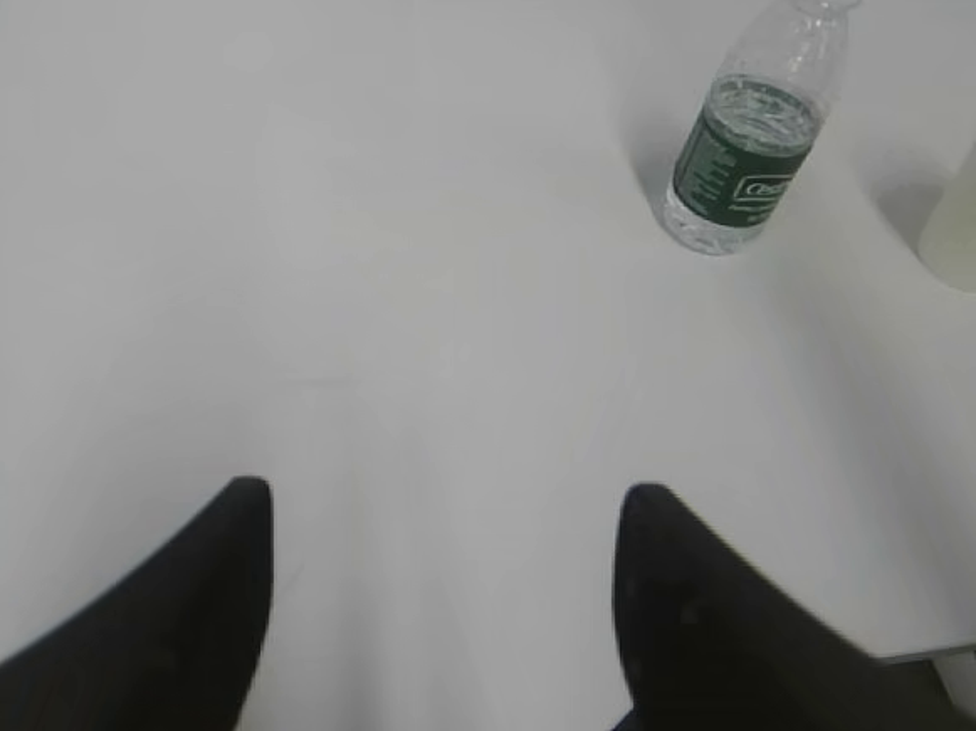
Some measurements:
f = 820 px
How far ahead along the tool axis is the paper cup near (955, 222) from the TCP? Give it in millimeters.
342 mm
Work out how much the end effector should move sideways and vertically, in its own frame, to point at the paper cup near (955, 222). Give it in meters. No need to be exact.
right: 0.28 m and down: 0.05 m
